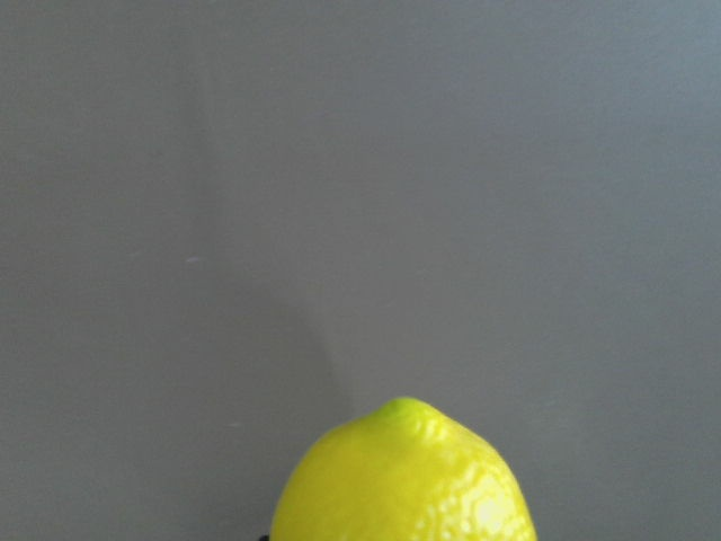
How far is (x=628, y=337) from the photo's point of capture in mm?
224

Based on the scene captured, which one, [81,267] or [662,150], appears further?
[662,150]

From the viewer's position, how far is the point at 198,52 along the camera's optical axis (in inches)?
6.78

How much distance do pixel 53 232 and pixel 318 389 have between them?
0.103m

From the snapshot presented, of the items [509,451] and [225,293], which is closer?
[225,293]

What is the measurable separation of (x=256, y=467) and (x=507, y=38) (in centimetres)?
18.5

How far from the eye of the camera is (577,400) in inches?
8.72

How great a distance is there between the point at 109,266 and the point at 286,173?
6.6 centimetres

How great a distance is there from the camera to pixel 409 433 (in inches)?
4.80

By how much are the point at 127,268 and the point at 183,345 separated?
32 mm

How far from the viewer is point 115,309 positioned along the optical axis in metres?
0.174

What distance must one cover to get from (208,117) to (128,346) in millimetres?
81

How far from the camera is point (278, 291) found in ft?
0.614

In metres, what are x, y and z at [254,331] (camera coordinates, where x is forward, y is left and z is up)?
(0.187, 0.038, -0.021)

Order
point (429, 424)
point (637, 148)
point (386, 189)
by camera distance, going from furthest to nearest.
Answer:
point (637, 148) > point (386, 189) > point (429, 424)

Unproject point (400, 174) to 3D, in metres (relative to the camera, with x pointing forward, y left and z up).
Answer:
(0.194, -0.015, 0.037)

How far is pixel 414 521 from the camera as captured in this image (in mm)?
107

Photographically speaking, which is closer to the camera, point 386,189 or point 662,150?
point 386,189

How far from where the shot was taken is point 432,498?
0.362 feet

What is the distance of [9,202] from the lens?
16.3 centimetres

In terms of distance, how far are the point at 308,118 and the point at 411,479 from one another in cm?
12.4

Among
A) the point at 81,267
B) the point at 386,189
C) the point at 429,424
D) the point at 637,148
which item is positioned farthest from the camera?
the point at 637,148

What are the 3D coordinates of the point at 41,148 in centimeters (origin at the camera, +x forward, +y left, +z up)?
(16.4, 10.0, 3.9)
